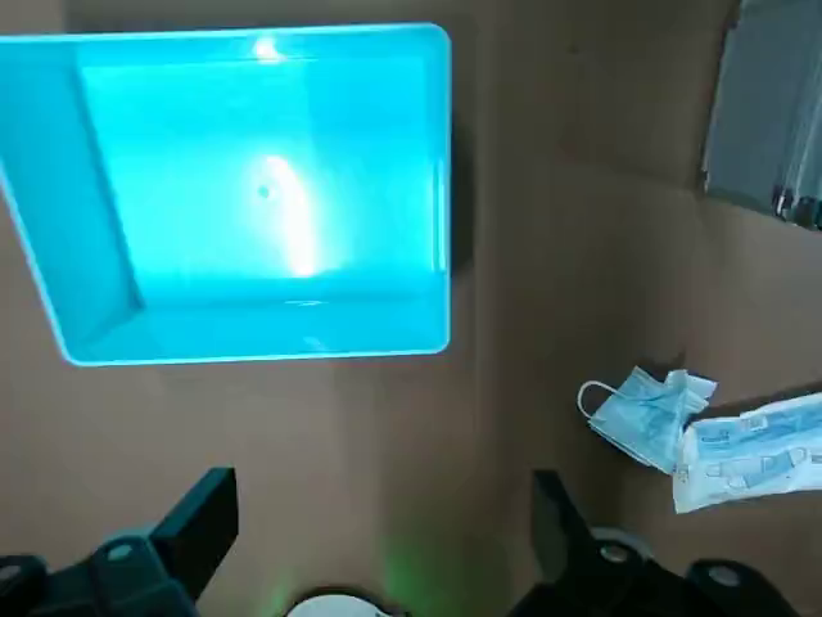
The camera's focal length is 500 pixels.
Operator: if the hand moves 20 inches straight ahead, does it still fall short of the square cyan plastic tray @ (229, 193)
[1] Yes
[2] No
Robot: 2
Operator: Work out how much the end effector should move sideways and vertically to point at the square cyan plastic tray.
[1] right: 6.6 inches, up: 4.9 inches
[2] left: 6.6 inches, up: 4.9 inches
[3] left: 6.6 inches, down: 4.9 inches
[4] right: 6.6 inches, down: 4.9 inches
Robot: 2
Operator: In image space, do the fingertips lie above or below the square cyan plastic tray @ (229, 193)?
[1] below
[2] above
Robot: 1
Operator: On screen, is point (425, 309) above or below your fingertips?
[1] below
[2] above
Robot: 2
